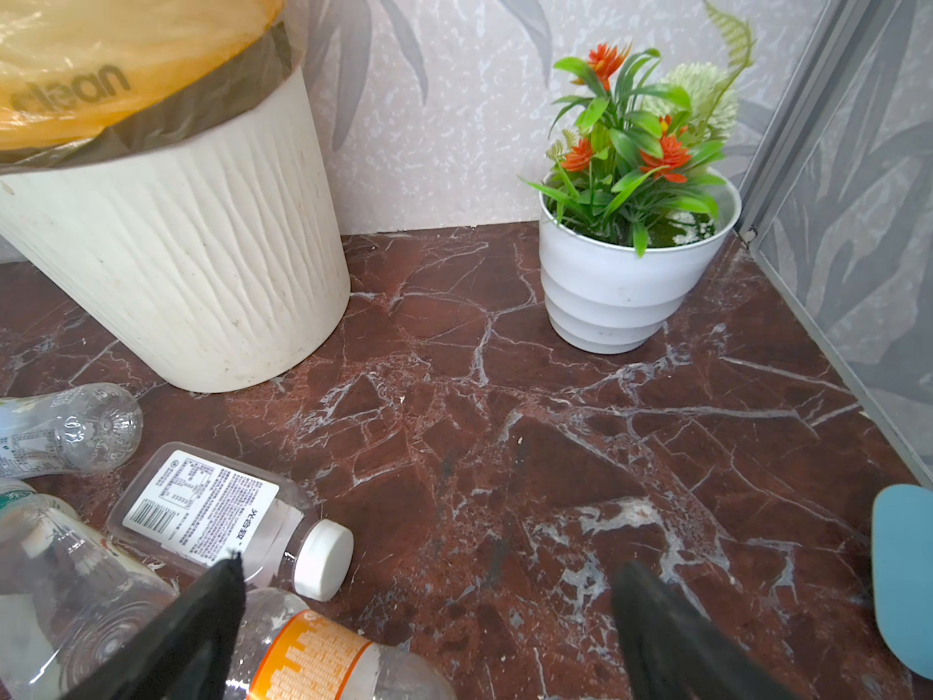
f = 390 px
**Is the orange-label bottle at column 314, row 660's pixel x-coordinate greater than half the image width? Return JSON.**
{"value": "no"}

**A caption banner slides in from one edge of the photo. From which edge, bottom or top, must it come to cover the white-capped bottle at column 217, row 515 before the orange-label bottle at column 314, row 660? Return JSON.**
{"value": "top"}

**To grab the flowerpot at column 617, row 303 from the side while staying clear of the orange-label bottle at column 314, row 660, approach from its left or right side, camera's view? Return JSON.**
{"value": "right"}

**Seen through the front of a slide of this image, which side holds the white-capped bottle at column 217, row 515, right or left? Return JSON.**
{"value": "left"}

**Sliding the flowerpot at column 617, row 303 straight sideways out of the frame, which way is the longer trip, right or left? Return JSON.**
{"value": "left"}

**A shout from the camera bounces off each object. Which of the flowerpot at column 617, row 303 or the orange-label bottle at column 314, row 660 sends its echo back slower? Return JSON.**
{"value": "the flowerpot"}

